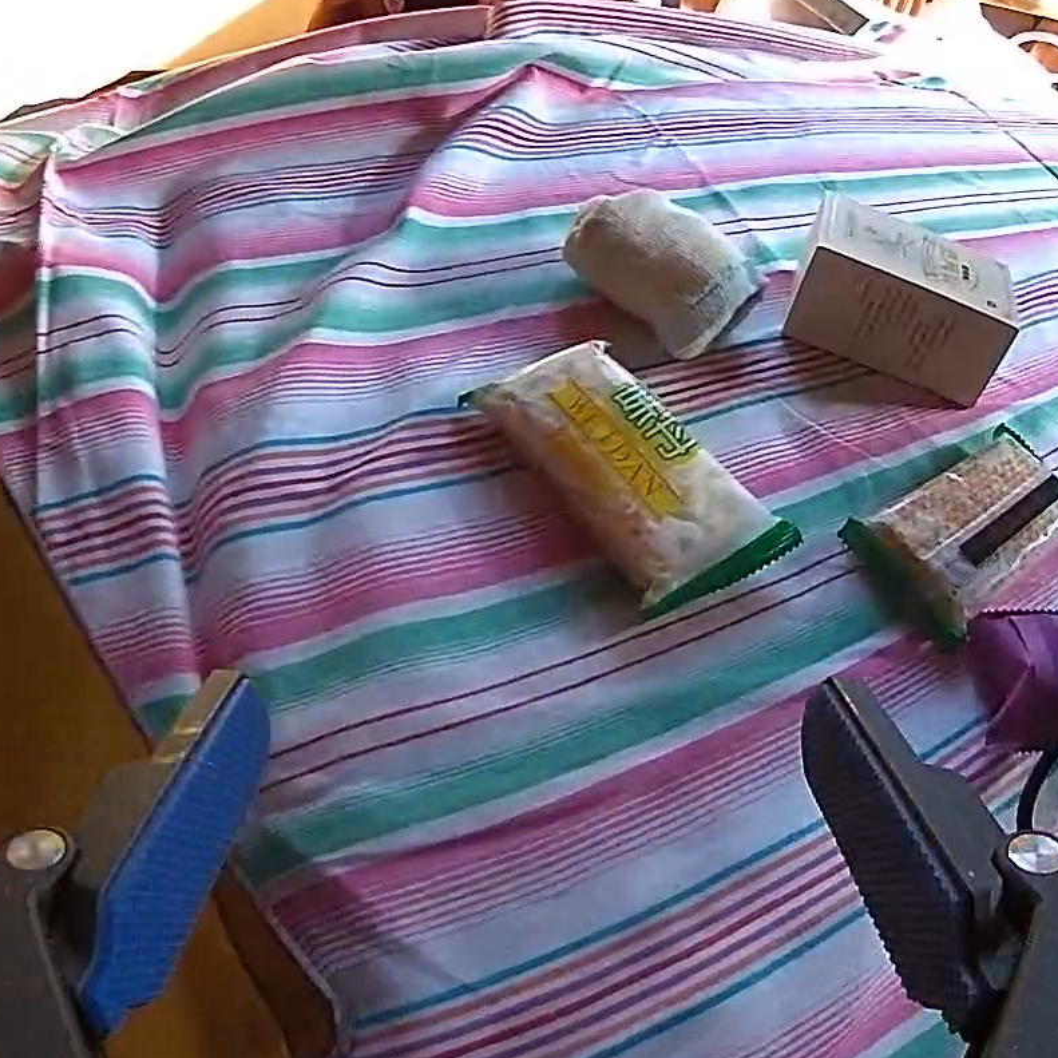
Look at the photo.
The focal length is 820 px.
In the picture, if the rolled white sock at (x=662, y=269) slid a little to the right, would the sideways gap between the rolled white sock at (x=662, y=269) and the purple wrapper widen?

no

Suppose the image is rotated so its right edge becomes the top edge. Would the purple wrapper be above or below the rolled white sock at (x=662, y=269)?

above

